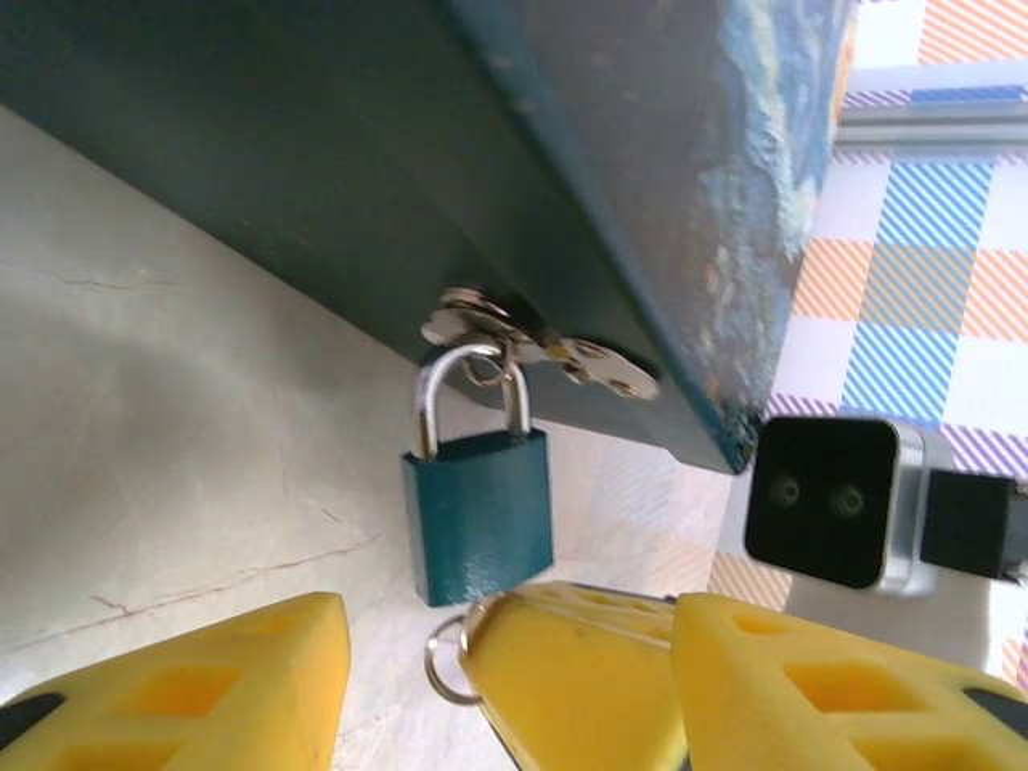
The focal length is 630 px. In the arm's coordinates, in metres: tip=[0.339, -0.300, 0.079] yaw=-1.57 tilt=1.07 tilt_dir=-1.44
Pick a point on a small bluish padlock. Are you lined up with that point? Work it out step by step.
Small bluish padlock: at (476, 489)
Spot straight below the gripper: (431, 597)
Error right in the image ≈ 0.008 m
Error up in the image ≈ 0.016 m
Image right, in the arm's axes = (cos(yaw), sin(yaw)) = (cos(-1.57), sin(-1.57)) = (0.001, -1.000)
Image up, in the arm's axes = (-sin(yaw), cos(yaw)) = (1.000, 0.001)
Move = error right × image right + error up × image up = 0.008 × (0.001, -1.000) + 0.016 × (1.000, 0.001) = (0.016, -0.008) m
Target = tip + move = (0.339, -0.300) + (0.016, -0.008) = (0.355, -0.308) m
Length of the move = √(0.016² + (-0.008)²) = 0.018 m
Lined up (within 0.02 m)? 0.018 < 0.02, so yes
